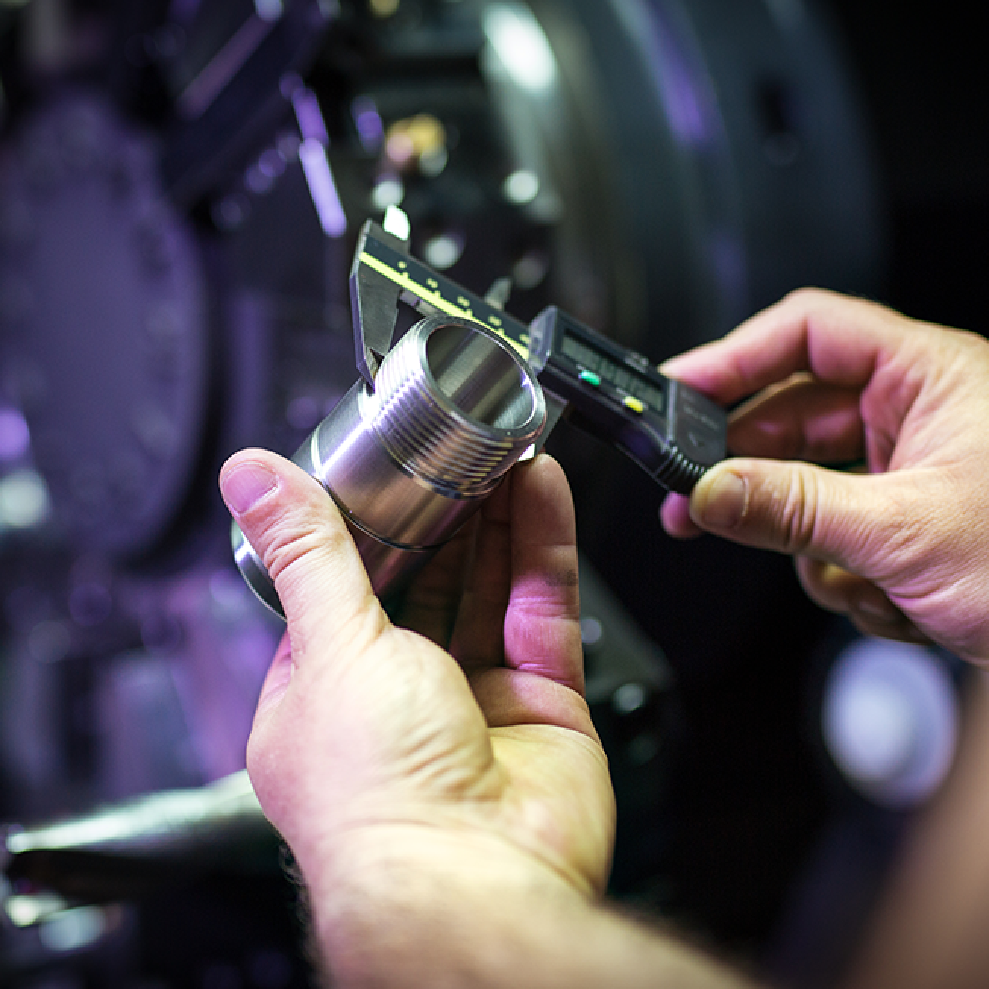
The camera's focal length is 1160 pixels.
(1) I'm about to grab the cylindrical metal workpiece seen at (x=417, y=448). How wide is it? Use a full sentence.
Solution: Measured across, the cylindrical metal workpiece seen at (x=417, y=448) comes to 0.052 m.
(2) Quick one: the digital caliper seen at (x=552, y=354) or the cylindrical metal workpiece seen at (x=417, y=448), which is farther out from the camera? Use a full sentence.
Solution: Comparing the digital caliper seen at (x=552, y=354) and the cylindrical metal workpiece seen at (x=417, y=448), the more distant object is the digital caliper.
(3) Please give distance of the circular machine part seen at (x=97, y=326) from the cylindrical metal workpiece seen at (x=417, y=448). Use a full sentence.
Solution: The Euclidean distance from the circular machine part seen at (x=97, y=326) to the cylindrical metal workpiece seen at (x=417, y=448) measures 0.394 m.
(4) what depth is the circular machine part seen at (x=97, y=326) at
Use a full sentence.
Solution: Seen from the camera, the circular machine part seen at (x=97, y=326) lies at a depth of 0.667 m.
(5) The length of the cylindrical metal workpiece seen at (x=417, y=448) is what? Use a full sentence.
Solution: Based on the photo, the length of the cylindrical metal workpiece seen at (x=417, y=448) is estimated at 0.106 m.
